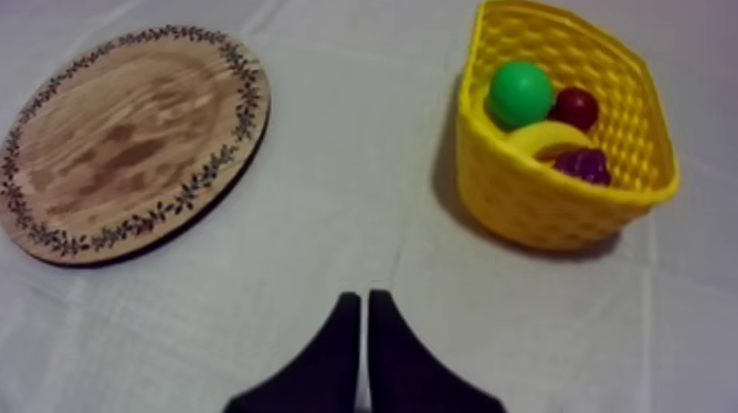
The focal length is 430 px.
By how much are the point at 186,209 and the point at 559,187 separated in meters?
0.260

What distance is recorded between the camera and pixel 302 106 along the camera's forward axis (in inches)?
15.17

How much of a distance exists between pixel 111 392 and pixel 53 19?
0.543 m

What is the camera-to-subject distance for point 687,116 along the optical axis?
1.461 feet

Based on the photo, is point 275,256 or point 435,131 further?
point 435,131

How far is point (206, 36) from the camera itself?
1.386 ft

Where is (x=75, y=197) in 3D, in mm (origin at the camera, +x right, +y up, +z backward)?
(-257, 8, -313)

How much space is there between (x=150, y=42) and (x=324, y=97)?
22.6 centimetres

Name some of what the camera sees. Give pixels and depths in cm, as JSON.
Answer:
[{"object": "banana", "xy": [547, 139], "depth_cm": 34.3}, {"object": "small red fruit", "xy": [573, 107], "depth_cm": 36.7}, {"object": "green fruit", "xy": [520, 93], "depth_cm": 35.6}]

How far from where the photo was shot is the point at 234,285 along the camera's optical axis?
0.288 metres

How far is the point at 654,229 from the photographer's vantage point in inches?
13.55

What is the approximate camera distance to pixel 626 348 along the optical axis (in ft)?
0.916

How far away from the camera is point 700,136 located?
0.428 metres

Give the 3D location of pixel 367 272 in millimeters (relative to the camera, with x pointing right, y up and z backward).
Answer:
(-1, -46, -302)

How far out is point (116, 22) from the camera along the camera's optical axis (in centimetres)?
45.2

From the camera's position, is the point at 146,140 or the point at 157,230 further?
the point at 146,140

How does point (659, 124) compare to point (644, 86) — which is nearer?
point (659, 124)

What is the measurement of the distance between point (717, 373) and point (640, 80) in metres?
0.280
